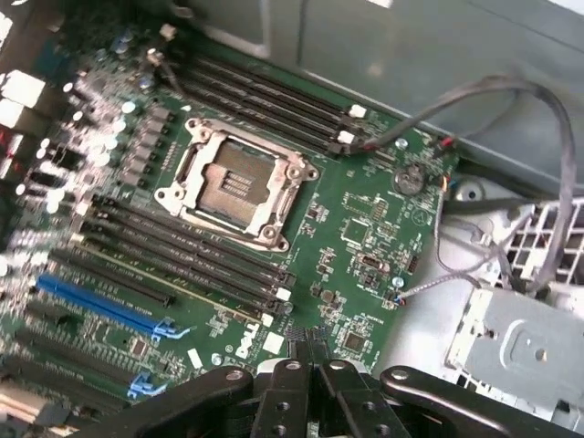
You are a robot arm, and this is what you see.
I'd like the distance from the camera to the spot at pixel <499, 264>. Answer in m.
0.269
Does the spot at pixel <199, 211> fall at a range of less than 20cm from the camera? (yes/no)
No.
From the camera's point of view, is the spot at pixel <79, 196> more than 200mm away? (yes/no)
Yes.
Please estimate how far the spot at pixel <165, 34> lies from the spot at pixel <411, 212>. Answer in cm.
21.4
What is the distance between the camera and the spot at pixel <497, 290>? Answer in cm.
18.1
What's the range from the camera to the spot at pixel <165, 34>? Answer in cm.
24.5
